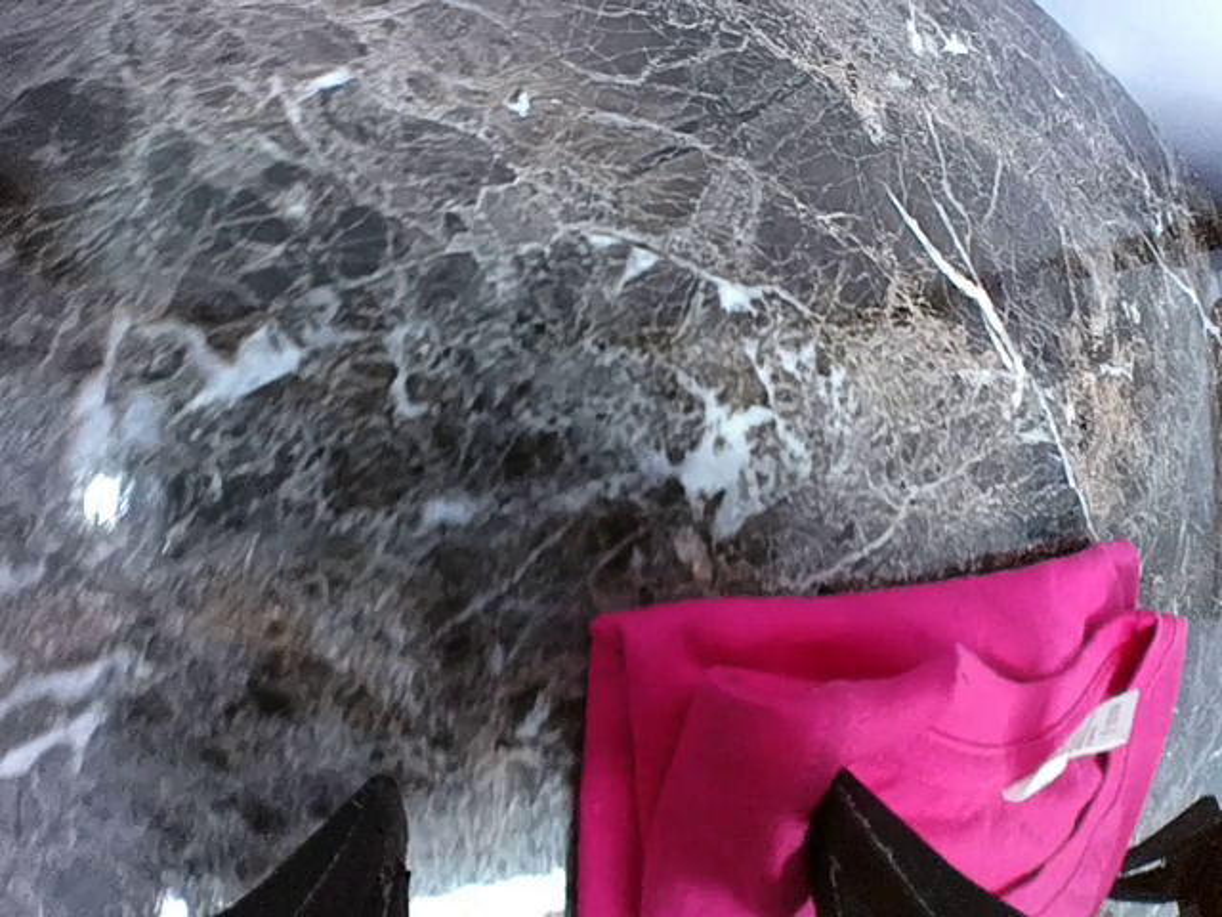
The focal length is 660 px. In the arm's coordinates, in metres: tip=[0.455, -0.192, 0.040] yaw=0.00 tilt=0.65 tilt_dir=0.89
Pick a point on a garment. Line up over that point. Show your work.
Garment: pixel (944, 688)
Spot straight below the gripper: (555, 759)
Offset right in the image ≈ 0.067 m
Offset up in the image ≈ 0.009 m
Image right, in the arm's axes = (cos(yaw), sin(yaw)) = (cos(0.00), sin(0.00)) = (1.000, 0.000)
Image up, in the arm's axes = (-sin(yaw), cos(yaw)) = (0.000, 1.000)
Move = offset right × image right + offset up × image up = 0.067 × (1.000, 0.000) + 0.009 × (0.000, 1.000) = (0.067, 0.009) m
New position = tip + move = (0.455, -0.192) + (0.067, 0.009) = (0.522, -0.183) m
Length of the move = √(0.067² + 0.009²) = 0.068 m
Lined up to begin with (within 0.02 m)? 0.068 ≥ 0.02, so no
